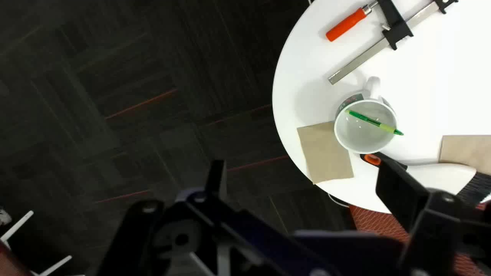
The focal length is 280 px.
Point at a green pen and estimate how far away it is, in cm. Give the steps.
Pixel: (355, 114)
Edge pixels: (346, 111), (403, 135)
Size in the image = √((403 − 346)² + (135 − 111)²) = 62 px
Physical size ≈ 12.3 cm
Distance from the camera = focal length × physical size / size in the image = 280 × 12.3 / 62 = 55.5 cm
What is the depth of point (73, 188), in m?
2.199
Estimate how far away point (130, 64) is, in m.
1.562
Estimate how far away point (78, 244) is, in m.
2.560
